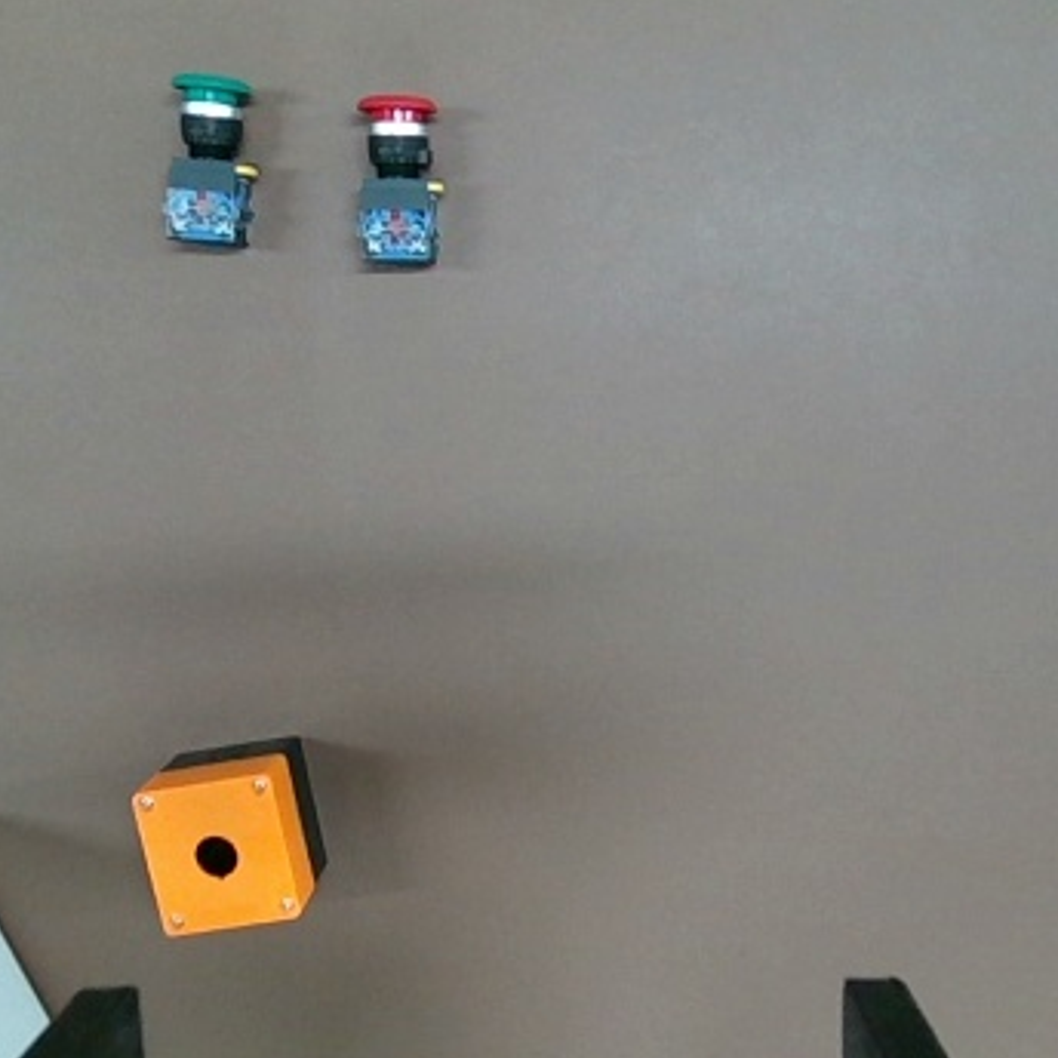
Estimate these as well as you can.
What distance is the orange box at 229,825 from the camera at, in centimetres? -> 59.8 cm
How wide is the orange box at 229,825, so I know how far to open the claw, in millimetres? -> 86 mm
